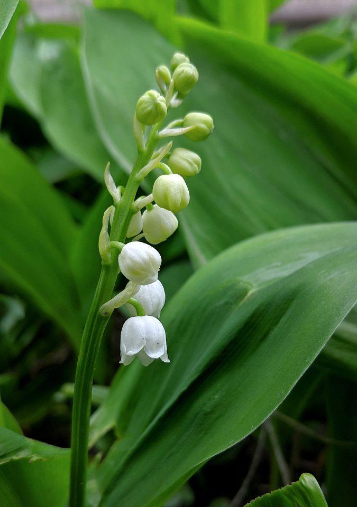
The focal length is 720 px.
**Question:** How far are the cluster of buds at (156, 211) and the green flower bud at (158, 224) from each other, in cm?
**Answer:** The segment joining the cluster of buds at (156, 211) and the green flower bud at (158, 224) has a length of 0.2 cm.

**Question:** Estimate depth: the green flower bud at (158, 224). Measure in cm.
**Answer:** The z-distance from the camera to the green flower bud at (158, 224) is 12.4 cm.

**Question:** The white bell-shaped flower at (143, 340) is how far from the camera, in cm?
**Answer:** The range from the camera to the white bell-shaped flower at (143, 340) is 12.5 cm.

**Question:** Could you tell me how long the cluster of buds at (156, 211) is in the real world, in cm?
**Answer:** In real life, the cluster of buds at (156, 211) is about 5.5 cm long.

